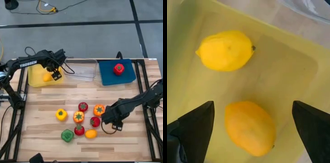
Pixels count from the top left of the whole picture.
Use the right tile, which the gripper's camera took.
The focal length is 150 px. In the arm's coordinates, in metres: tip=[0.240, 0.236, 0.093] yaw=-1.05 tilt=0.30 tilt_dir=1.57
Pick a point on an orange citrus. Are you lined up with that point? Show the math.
Orange citrus: at (249, 128)
Going straight down, the gripper lands at: (266, 82)
Gap right in the picture: about -0.013 m
Gap up in the picture: about -0.045 m
Picture right, in the arm's axes = (cos(yaw), sin(yaw)) = (cos(-1.05), sin(-1.05)) = (0.498, -0.867)
Picture up, in the arm's axes = (-sin(yaw), cos(yaw)) = (0.867, 0.498)
Move = gap right * picture right + gap up * picture up = -0.013 * (0.498, -0.867) + (-0.045) * (0.867, 0.498) = (-0.045, -0.011) m
Goal = tip + move = (0.240, 0.236) + (-0.045, -0.011) = (0.195, 0.225) m
Length of the move = sqrt((-0.045)^2 + (-0.011)^2) = 0.046 m
Lined up (within 0.02 m)? 0.046 >= 0.02, so no
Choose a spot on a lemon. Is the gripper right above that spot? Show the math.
Lemon: at (225, 50)
Going straight down, the gripper lands at: (266, 82)
Gap right in the picture: about -0.040 m
Gap up in the picture: about 0.044 m
Picture right, in the arm's axes = (cos(yaw), sin(yaw)) = (cos(-1.05), sin(-1.05)) = (0.498, -0.867)
Picture up, in the arm's axes = (-sin(yaw), cos(yaw)) = (0.867, 0.498)
Move = gap right * picture right + gap up * picture up = -0.040 * (0.498, -0.867) + 0.044 * (0.867, 0.498) = (0.018, 0.057) m
Goal = tip + move = (0.240, 0.236) + (0.018, 0.057) = (0.258, 0.293) m
Length of the move = sqrt(0.018^2 + 0.057^2) = 0.060 m
Lined up (within 0.02 m)? 0.060 >= 0.02, so no
